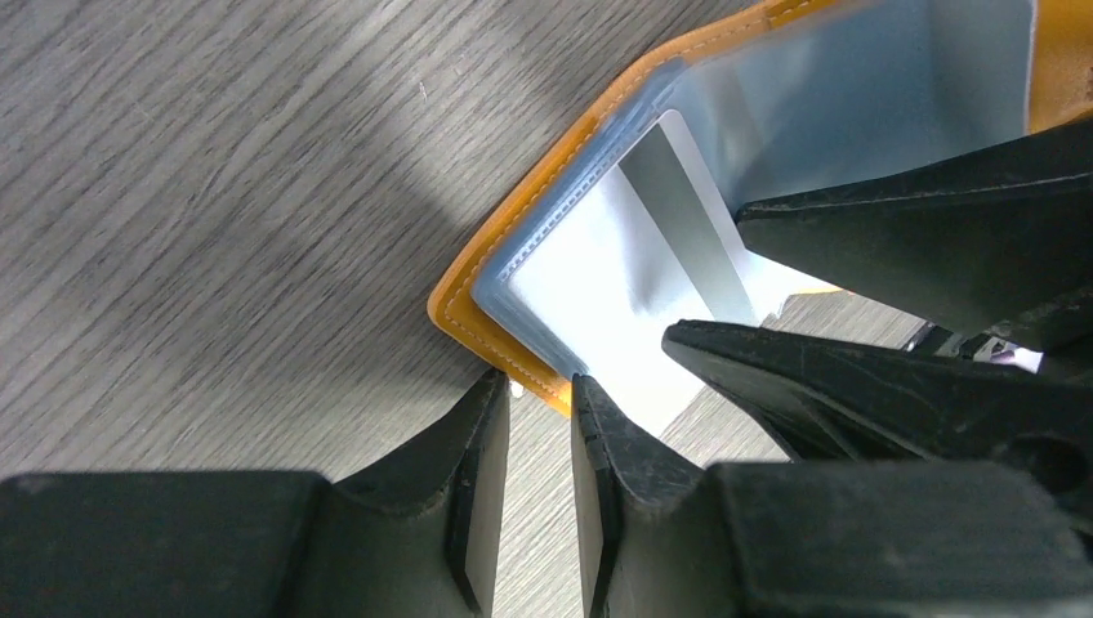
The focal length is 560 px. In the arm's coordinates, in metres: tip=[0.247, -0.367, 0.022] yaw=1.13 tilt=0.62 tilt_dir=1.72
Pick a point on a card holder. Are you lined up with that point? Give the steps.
Card holder: pixel (829, 93)
Going straight down, the gripper lands at: (534, 379)
Gap right in the image: about 0.075 m
Gap up in the image: about 0.069 m
Image right, in the arm's axes = (cos(yaw), sin(yaw)) = (cos(1.13), sin(1.13)) = (0.427, 0.904)
Image up, in the arm's axes = (-sin(yaw), cos(yaw)) = (-0.904, 0.427)
Move = gap right * image right + gap up * image up = 0.075 * (0.427, 0.904) + 0.069 * (-0.904, 0.427) = (-0.030, 0.097) m
New position = tip + move = (0.247, -0.367) + (-0.030, 0.097) = (0.217, -0.270) m
Length of the move = sqrt((-0.030)^2 + 0.097^2) = 0.102 m
Lined up (within 0.02 m)? 0.102 >= 0.02, so no
